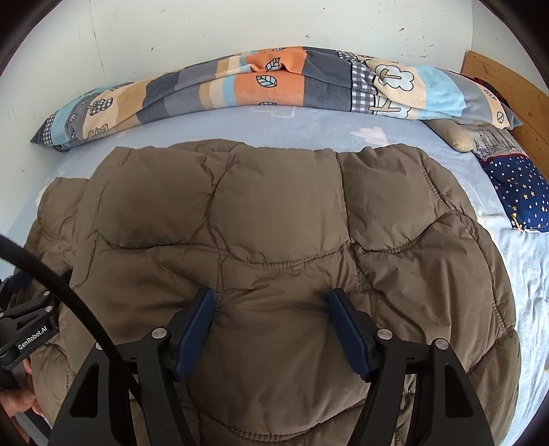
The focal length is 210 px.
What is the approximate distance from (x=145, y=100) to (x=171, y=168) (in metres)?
0.544

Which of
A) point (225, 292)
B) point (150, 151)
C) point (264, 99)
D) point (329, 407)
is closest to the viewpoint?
point (329, 407)

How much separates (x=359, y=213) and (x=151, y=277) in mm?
131

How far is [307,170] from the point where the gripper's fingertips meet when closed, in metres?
0.083

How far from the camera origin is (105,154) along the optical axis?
42.0cm

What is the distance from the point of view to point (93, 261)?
107 millimetres

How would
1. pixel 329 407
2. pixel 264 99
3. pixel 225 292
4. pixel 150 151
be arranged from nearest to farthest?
pixel 329 407
pixel 225 292
pixel 150 151
pixel 264 99

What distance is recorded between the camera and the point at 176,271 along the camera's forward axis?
0.377ft

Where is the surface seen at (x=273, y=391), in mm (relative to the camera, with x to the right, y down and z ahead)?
(1, 74, 81)

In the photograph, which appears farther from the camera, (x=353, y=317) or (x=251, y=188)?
(x=251, y=188)

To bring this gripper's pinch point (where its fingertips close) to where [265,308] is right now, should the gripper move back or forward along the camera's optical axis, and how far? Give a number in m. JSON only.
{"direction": "back", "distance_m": 0.023}

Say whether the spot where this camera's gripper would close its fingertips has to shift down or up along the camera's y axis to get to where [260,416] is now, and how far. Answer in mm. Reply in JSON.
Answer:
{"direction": "down", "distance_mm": 50}

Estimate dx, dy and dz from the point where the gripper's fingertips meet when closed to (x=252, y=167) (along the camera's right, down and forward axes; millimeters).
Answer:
(-13, -82, 3)

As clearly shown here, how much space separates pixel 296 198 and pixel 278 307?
0.063 m

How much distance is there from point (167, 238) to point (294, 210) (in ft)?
0.264

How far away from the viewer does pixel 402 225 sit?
0.368 feet

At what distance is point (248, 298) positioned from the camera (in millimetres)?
109

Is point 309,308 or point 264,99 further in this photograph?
point 264,99

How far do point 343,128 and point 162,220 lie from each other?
420mm

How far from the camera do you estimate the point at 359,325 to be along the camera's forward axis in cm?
7.6

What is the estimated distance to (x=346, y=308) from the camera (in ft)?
0.291

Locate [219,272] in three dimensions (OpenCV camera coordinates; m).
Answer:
(-0.029, 0.020, 0.116)

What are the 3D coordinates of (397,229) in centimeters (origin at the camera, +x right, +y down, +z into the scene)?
(7.8, -0.5, 11.3)

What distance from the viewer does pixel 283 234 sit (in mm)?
117

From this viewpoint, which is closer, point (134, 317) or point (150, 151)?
point (134, 317)

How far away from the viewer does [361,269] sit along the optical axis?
117mm

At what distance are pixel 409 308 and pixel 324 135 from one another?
0.375 meters
